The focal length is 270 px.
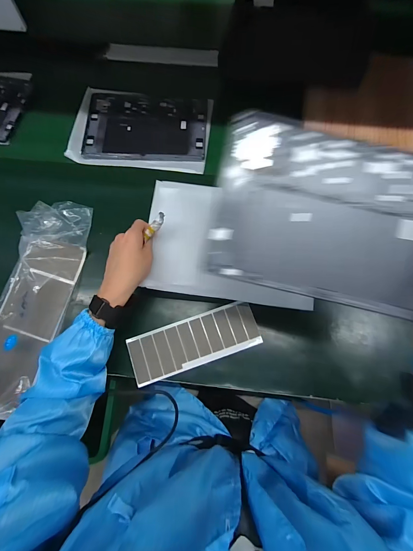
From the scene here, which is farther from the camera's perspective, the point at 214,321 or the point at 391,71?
the point at 391,71

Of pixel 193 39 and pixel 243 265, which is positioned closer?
pixel 243 265

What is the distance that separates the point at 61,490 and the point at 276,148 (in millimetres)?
423

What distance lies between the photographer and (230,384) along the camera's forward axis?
1.471 ft

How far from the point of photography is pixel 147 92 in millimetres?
607

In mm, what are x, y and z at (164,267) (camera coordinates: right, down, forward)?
(-69, -12, 441)

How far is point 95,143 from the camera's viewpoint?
568 millimetres

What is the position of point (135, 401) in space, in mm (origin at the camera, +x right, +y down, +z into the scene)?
(-173, 305, 655)

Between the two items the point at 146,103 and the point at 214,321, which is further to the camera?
the point at 146,103

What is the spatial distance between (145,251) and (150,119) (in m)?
0.35

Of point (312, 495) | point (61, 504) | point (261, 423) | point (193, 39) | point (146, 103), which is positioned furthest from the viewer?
point (193, 39)

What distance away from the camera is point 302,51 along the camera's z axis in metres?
0.63

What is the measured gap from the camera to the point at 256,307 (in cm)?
47.2

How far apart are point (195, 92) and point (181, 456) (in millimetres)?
736

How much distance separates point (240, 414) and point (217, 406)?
0.05 meters

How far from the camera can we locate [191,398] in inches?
22.51

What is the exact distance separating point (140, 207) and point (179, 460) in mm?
442

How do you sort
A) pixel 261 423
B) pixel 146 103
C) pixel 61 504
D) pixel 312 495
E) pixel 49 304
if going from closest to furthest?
pixel 61 504, pixel 312 495, pixel 49 304, pixel 261 423, pixel 146 103

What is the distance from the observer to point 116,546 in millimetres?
235

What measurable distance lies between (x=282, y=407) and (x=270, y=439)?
0.261 ft

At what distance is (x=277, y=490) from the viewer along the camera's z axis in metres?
0.33

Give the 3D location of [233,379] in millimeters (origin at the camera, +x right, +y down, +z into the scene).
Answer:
(45, 174, 451)

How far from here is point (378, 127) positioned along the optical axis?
54.3 centimetres
